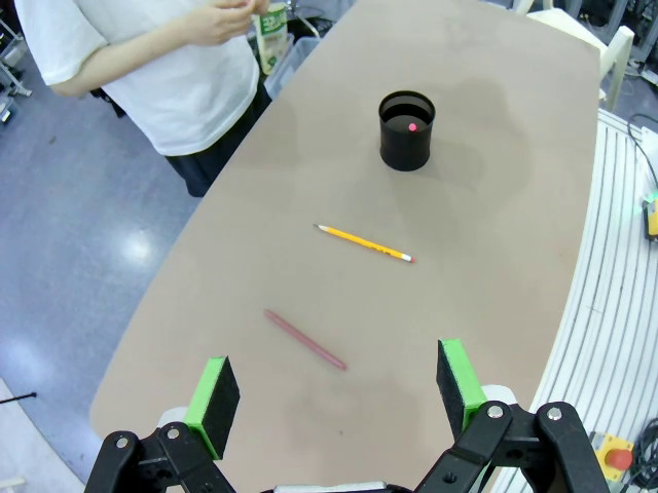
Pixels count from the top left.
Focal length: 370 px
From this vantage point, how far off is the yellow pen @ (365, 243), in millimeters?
544 mm
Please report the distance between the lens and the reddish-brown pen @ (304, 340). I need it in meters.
0.507 m
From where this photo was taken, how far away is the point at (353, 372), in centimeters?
48.6 cm
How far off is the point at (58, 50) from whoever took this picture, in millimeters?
434 mm
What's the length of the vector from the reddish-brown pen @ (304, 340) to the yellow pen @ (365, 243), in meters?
0.164 m
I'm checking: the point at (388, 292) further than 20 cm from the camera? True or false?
true
